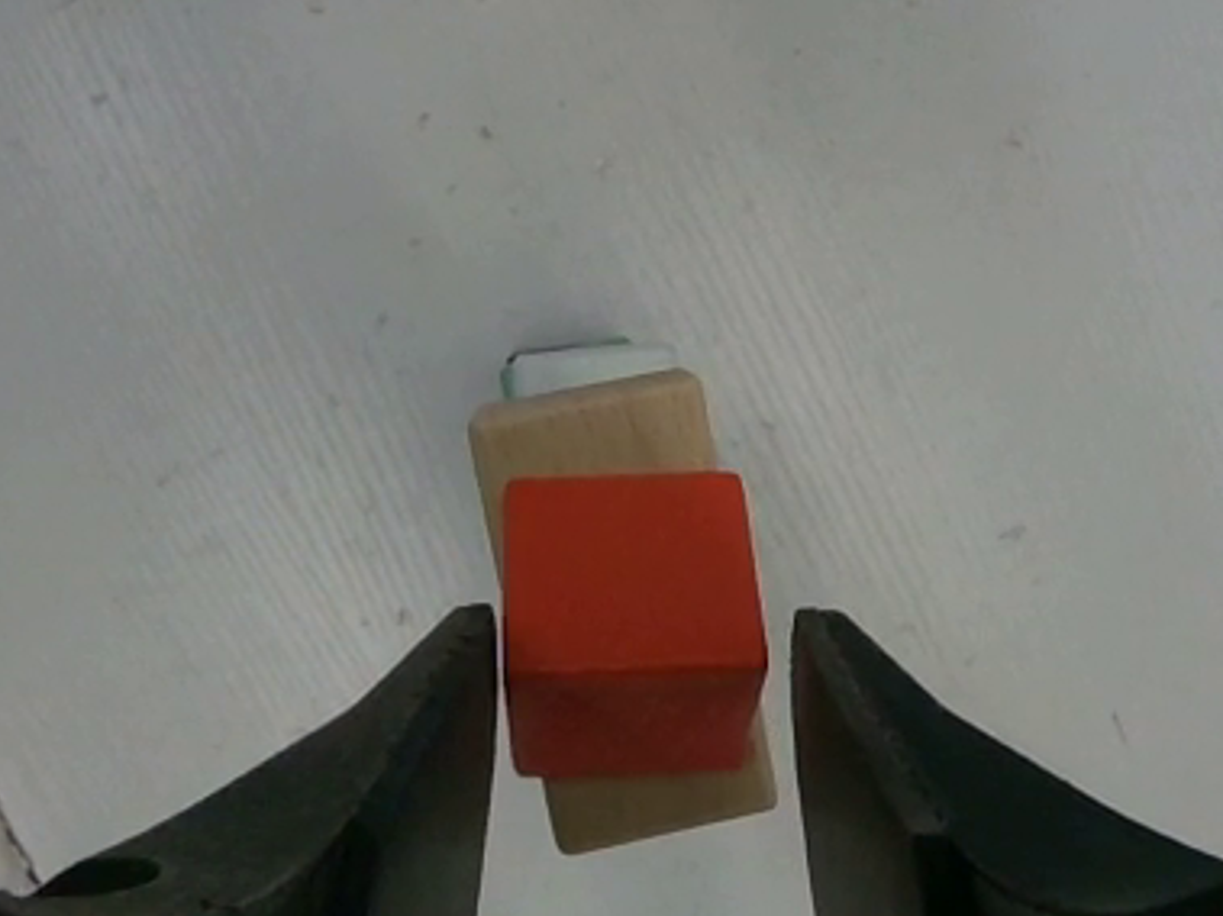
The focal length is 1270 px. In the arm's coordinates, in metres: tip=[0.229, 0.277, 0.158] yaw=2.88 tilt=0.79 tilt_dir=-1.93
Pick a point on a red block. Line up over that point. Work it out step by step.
Red block: pixel (634, 572)
Where the gripper would land: (652, 608)
Gap right in the image ≈ -0.003 m
Gap up in the image ≈ 0.007 m
Image right, in the arm's axes = (cos(yaw), sin(yaw)) = (cos(2.88), sin(2.88)) = (-0.966, 0.259)
Image up, in the arm's axes = (-sin(yaw), cos(yaw)) = (-0.259, -0.966)
Move = gap right * image right + gap up * image up = -0.003 * (-0.966, 0.259) + 0.007 * (-0.259, -0.966) = (0.001, -0.008) m
Target = tip + move = (0.229, 0.277) + (0.001, -0.008) = (0.230, 0.269) m
Distance to move = sqrt(0.001^2 + (-0.008)^2) = 0.008 m
Lined up before the move (within 0.02 m)? 0.008 < 0.02, so yes
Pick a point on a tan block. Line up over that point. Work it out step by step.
Tan block: pixel (585, 433)
Where the gripper would land: (652, 608)
Gap right in the image ≈ -0.008 m
Gap up in the image ≈ 0.021 m
Image right, in the arm's axes = (cos(yaw), sin(yaw)) = (cos(2.88), sin(2.88)) = (-0.966, 0.259)
Image up, in the arm's axes = (-sin(yaw), cos(yaw)) = (-0.259, -0.966)
Move = gap right * image right + gap up * image up = -0.008 * (-0.966, 0.259) + 0.021 * (-0.259, -0.966) = (0.002, -0.022) m
Target = tip + move = (0.229, 0.277) + (0.002, -0.022) = (0.231, 0.255) m
Distance to move = sqrt(0.002^2 + (-0.022)^2) = 0.022 m
Lined up before the move (within 0.02 m)? 0.022 >= 0.02, so no
